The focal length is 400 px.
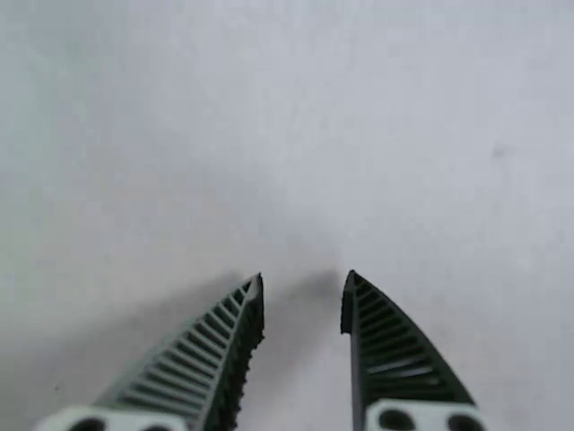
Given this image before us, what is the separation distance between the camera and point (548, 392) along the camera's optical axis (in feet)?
0.443

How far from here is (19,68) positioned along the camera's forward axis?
129mm

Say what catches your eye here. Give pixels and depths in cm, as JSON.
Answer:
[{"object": "counter", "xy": [287, 109], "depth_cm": 13.5}]

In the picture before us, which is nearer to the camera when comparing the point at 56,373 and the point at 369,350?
the point at 369,350

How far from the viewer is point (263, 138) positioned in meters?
0.133

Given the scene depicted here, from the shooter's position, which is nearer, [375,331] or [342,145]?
[375,331]

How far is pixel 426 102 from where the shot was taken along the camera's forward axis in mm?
139

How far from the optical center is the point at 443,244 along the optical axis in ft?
0.446

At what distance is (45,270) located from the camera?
12.5 centimetres

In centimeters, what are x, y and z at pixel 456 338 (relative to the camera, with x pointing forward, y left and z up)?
(13.4, -5.6, -4.0)

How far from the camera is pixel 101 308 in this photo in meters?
0.126

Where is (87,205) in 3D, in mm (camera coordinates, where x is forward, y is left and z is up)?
(128, 63, 4)

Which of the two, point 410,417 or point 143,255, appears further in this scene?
point 143,255

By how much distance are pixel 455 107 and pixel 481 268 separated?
2.17 inches

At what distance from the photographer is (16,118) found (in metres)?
0.128

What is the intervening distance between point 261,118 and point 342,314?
0.068 m

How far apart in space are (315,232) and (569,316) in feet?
0.300

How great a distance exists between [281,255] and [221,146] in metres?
0.040
